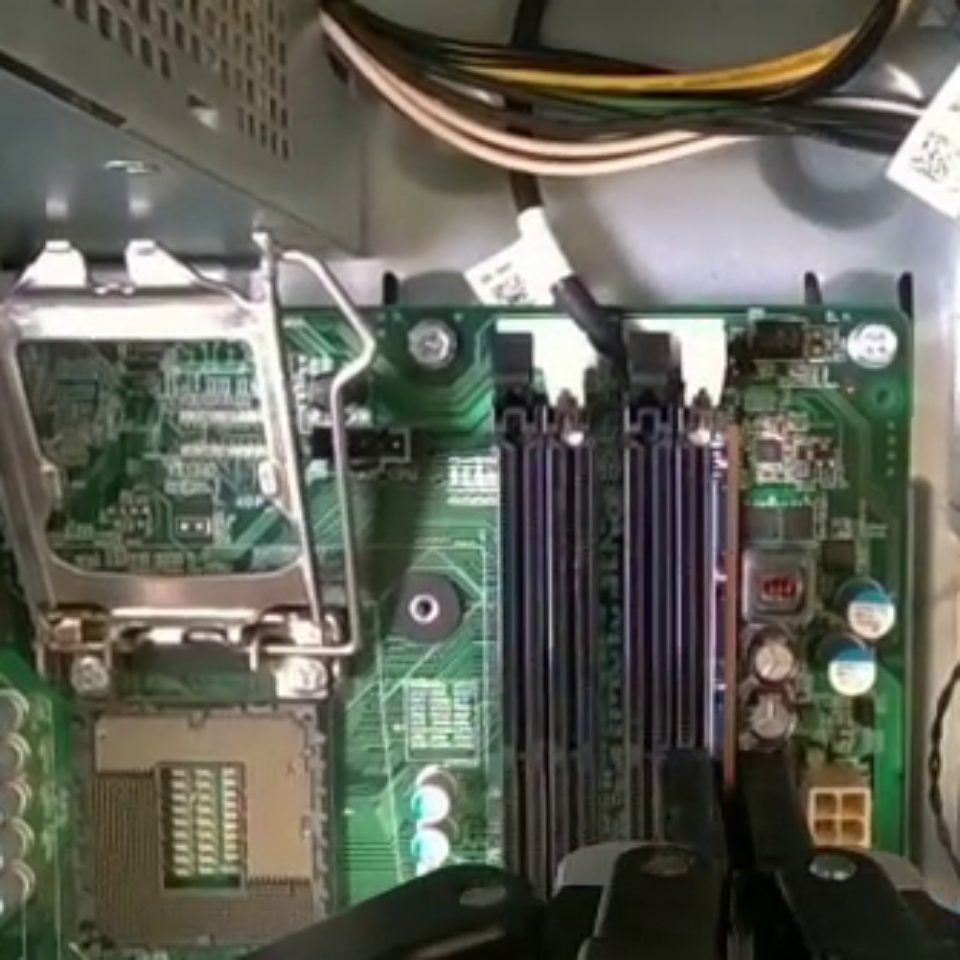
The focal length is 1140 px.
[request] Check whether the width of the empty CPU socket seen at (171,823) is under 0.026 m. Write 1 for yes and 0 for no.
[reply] 0
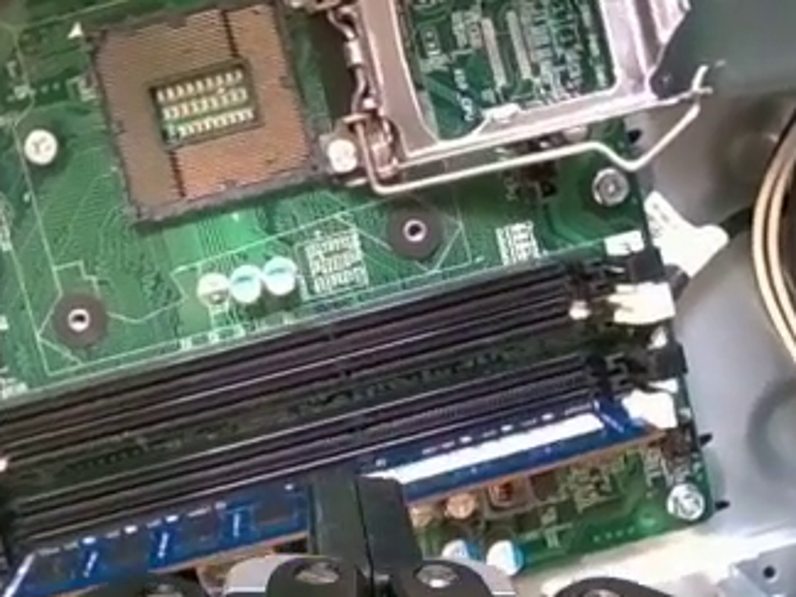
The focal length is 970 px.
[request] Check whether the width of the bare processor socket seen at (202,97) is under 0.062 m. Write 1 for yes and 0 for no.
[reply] 1
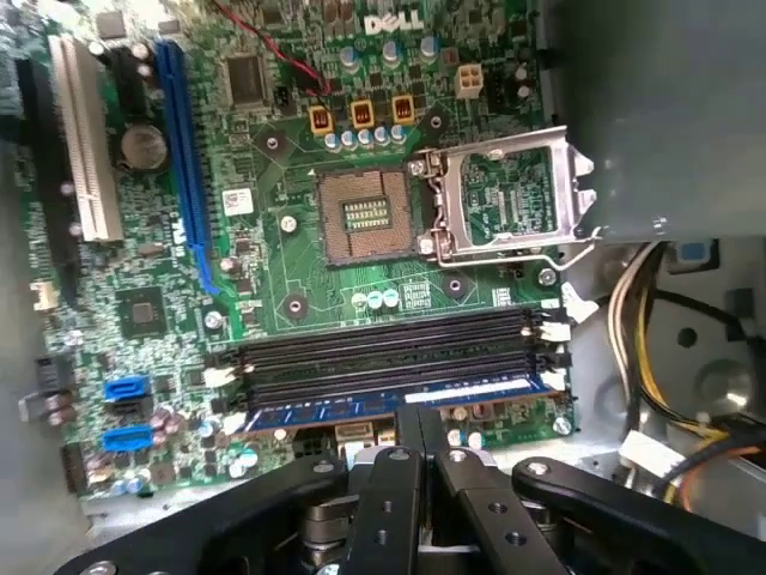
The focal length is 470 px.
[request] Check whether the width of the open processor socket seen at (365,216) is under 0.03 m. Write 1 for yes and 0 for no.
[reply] 0
